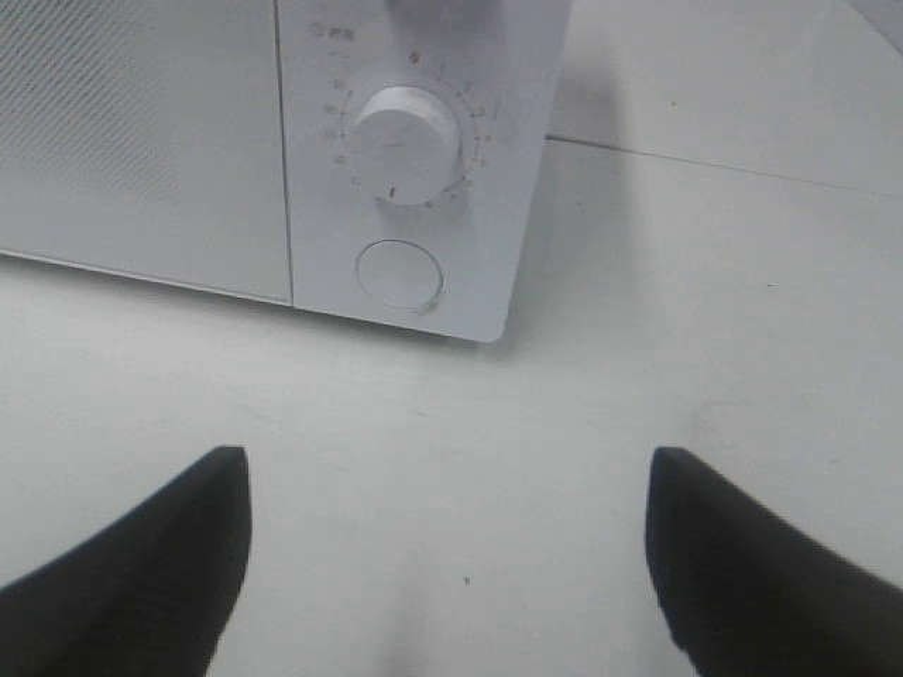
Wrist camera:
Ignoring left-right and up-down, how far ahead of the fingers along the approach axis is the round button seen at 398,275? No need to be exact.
Projected onto the approach axis, the distance from the fingertips to the round button seen at 398,275 comes to 17 centimetres.
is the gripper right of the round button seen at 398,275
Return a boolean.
true
